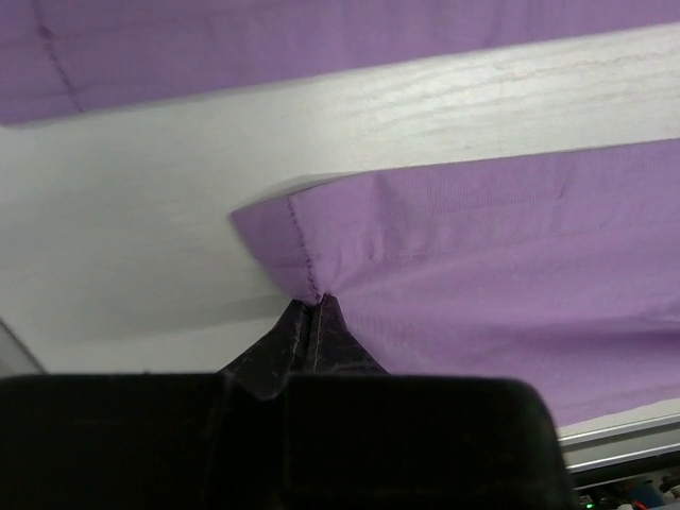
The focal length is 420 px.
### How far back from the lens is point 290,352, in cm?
Approximately 9.1 centimeters.

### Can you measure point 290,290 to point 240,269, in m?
Approximately 0.019 meters.

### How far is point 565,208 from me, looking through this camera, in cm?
Approximately 14.3 centimeters.

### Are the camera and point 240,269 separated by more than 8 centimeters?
Yes.

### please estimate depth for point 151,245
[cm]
Approximately 12.9 centimeters.

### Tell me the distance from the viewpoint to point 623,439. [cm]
Approximately 28.4 centimeters.

